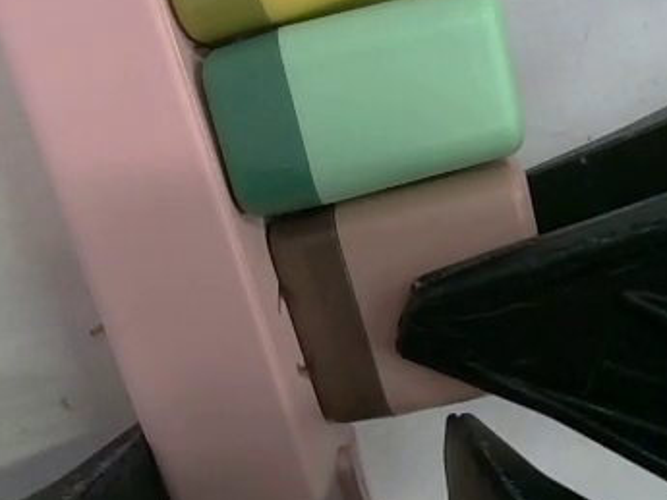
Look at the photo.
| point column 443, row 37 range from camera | 0.108 meters |
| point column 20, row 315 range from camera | 0.144 meters |
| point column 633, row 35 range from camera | 0.238 meters |
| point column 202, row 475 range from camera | 0.124 meters |
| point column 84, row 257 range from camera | 0.118 meters |
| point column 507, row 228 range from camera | 0.120 meters |
